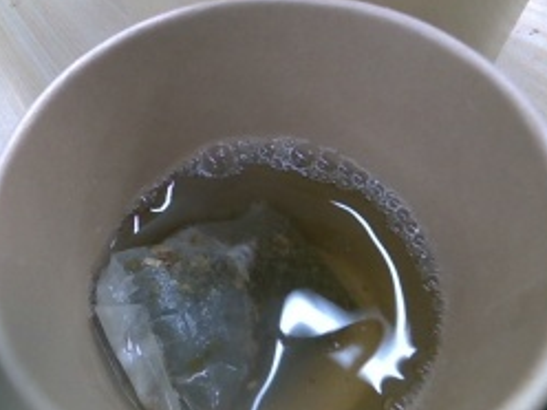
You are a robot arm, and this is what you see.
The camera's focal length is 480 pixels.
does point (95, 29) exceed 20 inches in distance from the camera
no
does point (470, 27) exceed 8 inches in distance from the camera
no
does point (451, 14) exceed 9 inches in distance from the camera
no
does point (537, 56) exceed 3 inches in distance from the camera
yes
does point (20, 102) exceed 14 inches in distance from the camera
no
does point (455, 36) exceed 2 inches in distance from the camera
yes
